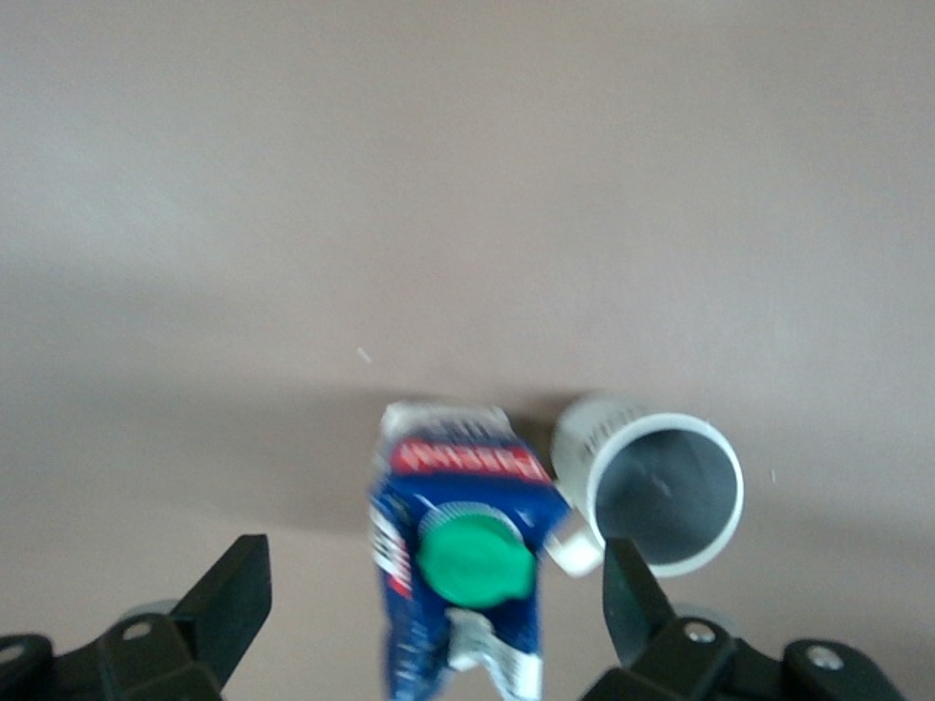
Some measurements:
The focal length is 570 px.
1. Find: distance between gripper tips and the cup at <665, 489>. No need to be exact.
22 cm
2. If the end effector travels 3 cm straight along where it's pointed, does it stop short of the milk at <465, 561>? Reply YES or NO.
YES
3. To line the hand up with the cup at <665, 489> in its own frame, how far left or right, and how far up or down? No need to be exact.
right by 13 cm and down by 3 cm
